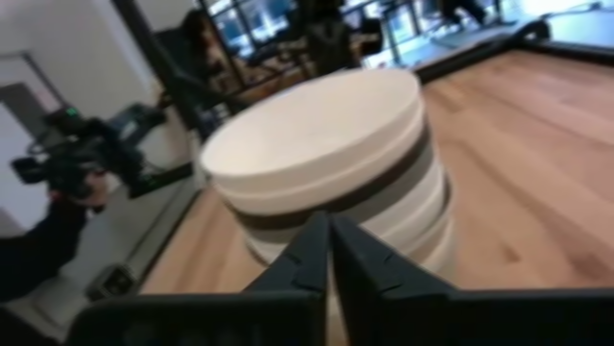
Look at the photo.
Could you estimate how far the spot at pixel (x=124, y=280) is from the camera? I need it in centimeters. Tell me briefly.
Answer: Estimated at 42.4 centimeters.
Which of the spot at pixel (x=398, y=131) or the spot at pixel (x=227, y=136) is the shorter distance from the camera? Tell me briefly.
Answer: The spot at pixel (x=398, y=131), by the look of it.
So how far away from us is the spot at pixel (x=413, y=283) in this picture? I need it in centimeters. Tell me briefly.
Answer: I'd say 6.2 centimeters.
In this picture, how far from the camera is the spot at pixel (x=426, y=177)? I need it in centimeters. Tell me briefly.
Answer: 18.8 centimeters or so.
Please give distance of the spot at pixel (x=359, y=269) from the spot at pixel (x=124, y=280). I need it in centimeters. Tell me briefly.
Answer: Best guess: 45.5 centimeters.
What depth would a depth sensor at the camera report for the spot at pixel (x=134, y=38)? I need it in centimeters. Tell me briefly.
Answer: I'd say 67.0 centimeters.
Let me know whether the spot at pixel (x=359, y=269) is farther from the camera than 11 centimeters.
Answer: No.
